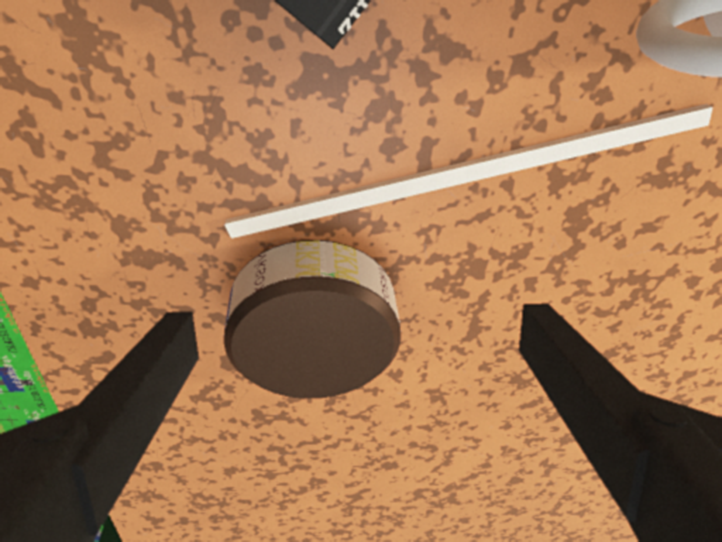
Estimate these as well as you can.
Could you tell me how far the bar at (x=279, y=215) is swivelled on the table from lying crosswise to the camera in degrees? 13°
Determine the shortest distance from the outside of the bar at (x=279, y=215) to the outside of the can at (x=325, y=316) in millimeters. 10 mm
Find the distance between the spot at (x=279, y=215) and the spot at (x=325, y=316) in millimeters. 50 mm
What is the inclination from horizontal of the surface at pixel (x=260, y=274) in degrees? 90°
